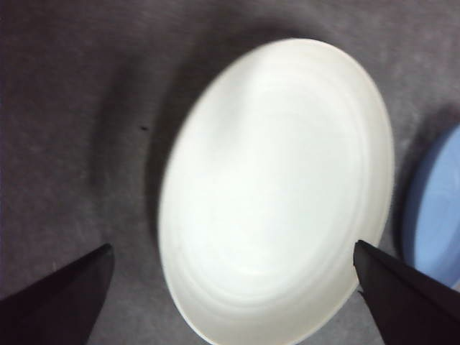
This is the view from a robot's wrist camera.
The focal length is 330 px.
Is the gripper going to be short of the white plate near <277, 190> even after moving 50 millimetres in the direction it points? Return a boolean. True
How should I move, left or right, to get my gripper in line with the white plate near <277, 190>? Right
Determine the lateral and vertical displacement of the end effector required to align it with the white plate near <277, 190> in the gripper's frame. Right: 29 millimetres; down: 23 millimetres
